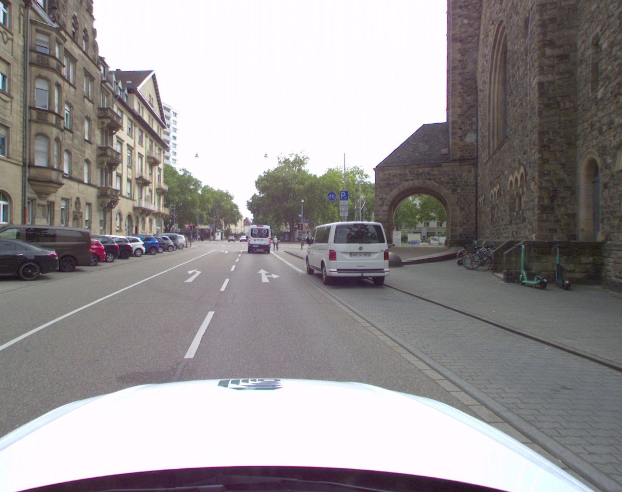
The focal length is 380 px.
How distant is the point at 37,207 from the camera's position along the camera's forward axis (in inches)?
868

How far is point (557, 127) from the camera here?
14228mm

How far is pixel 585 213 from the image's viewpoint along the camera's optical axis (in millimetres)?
13857

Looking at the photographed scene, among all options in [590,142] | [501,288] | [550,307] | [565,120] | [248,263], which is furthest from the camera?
[248,263]

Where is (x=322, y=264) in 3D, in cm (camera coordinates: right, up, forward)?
(21, -60, 1284)

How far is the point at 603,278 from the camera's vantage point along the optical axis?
12.0 meters

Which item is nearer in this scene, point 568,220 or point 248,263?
point 568,220

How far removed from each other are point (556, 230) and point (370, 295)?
791 cm

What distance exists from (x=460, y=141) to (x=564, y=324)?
25575 millimetres

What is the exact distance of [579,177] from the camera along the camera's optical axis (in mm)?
14057

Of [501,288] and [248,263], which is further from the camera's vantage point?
[248,263]

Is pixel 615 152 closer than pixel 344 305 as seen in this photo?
No

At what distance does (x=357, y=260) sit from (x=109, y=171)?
31.5 meters

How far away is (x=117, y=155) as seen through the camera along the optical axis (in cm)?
3377

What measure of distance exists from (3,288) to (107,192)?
24.6 m

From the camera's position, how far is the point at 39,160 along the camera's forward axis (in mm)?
21424

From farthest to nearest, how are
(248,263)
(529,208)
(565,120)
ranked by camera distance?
(248,263) > (529,208) > (565,120)

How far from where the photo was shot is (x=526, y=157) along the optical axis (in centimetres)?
1600

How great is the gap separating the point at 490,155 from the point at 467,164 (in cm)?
433

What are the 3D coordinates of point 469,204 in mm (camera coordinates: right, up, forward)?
(10930, 3035, 30081)

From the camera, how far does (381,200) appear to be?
104ft

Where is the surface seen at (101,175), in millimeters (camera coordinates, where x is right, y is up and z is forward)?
(-19753, 6484, 32661)

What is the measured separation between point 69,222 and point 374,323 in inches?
1086
